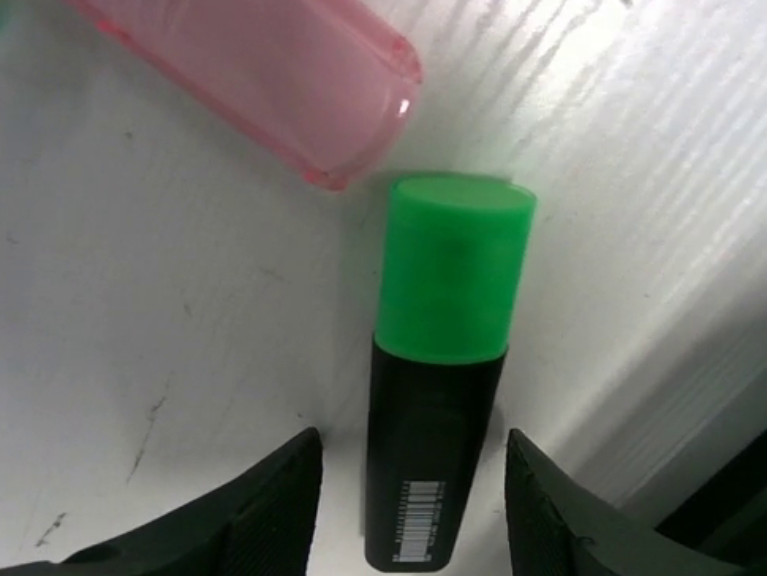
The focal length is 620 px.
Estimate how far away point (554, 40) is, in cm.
10.2
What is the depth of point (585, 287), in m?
0.131
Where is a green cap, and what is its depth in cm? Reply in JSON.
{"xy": [459, 230], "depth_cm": 10.5}
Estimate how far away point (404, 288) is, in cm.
11.3
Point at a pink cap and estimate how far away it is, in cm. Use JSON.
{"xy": [294, 60], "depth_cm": 9.2}
